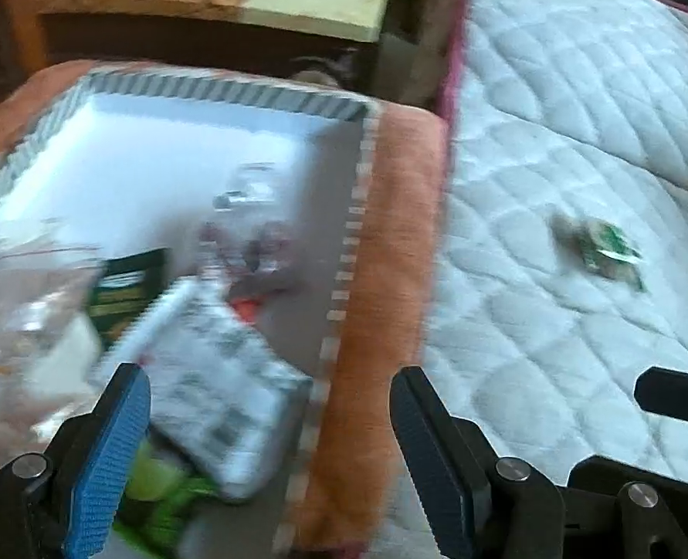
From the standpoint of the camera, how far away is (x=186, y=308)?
0.194 metres

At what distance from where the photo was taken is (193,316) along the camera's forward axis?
19.1 cm

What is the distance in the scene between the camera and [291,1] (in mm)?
512

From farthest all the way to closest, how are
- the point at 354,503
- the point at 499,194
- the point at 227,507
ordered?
1. the point at 499,194
2. the point at 354,503
3. the point at 227,507

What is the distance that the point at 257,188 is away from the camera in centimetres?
25.4

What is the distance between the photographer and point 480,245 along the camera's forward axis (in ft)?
1.118

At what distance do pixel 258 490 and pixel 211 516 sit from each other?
0.025m

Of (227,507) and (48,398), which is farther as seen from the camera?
(227,507)

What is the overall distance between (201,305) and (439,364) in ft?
0.506

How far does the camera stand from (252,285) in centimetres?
22.5

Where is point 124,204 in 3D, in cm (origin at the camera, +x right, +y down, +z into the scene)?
(-13.8, -4.7, 27.7)

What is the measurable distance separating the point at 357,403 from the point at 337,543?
70 millimetres

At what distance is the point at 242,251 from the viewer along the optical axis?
0.225m

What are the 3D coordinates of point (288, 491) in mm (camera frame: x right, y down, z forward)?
(-18, 79, 164)

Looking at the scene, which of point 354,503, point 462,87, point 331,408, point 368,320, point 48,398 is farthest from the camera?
point 462,87

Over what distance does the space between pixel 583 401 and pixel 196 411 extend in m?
0.240

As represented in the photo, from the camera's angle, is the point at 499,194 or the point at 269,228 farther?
the point at 499,194

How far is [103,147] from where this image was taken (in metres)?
0.306

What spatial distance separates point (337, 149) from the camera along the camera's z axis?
12.82 inches

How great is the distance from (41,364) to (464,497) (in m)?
0.185

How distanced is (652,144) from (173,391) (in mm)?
565

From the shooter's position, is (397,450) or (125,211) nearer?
(397,450)

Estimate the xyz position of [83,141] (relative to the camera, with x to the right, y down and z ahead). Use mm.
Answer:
(-192, -104, 307)
